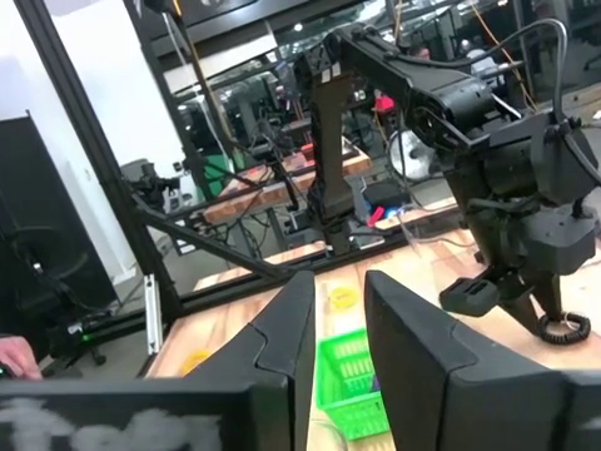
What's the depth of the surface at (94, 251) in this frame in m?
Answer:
3.48 metres
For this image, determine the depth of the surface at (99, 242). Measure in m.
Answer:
3.58 metres
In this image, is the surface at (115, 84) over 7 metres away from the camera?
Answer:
No
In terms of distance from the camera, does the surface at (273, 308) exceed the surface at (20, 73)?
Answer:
No
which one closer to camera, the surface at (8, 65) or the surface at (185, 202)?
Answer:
The surface at (185, 202)
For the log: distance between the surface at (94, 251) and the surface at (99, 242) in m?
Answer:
0.12 metres
